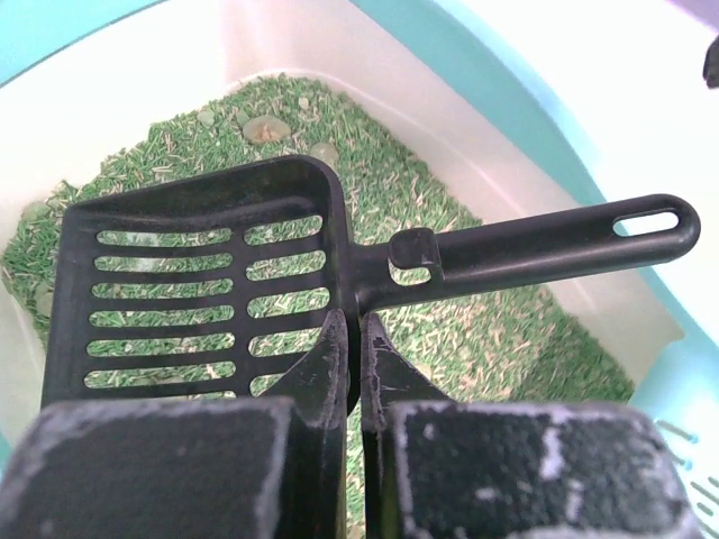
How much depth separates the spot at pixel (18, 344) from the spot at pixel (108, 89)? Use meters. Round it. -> 0.04 m
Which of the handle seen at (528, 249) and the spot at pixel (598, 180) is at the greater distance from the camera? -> the spot at pixel (598, 180)
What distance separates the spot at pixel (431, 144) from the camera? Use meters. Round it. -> 0.34 m
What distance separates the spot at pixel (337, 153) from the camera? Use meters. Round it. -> 0.34 m
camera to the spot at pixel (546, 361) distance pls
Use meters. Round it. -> 0.32 m
